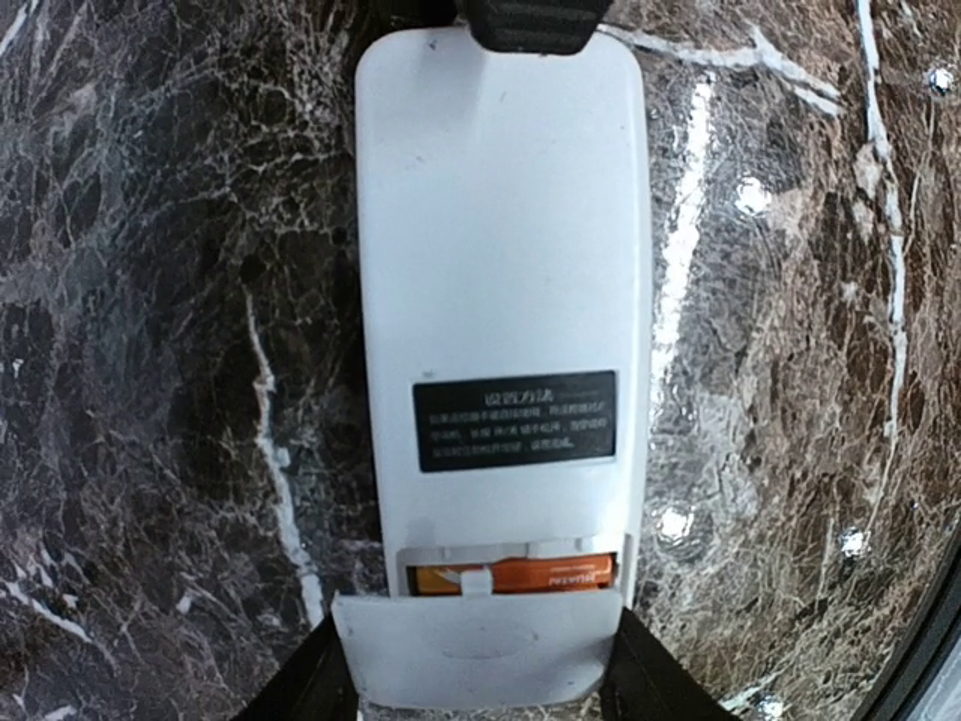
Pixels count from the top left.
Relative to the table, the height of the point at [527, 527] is 2 cm.
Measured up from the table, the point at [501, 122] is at 2 cm.
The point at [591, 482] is 2 cm above the table.
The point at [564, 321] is 2 cm above the table.
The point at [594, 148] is 2 cm above the table.
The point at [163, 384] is 0 cm above the table.
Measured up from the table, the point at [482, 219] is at 2 cm.
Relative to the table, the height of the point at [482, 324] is 2 cm.
